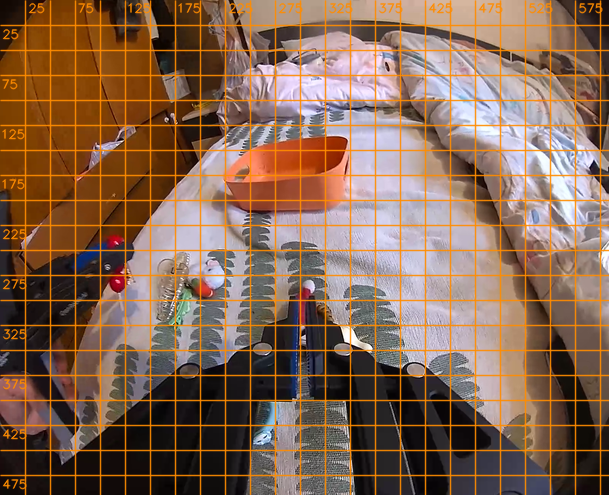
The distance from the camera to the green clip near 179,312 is 26.5 cm.
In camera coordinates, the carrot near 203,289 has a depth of 26.8 cm.
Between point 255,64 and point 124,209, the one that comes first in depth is point 124,209.
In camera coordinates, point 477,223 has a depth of 27.5 cm.
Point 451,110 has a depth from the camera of 44.4 cm.
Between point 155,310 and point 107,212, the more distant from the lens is point 107,212.
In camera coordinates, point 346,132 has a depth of 56.5 cm.
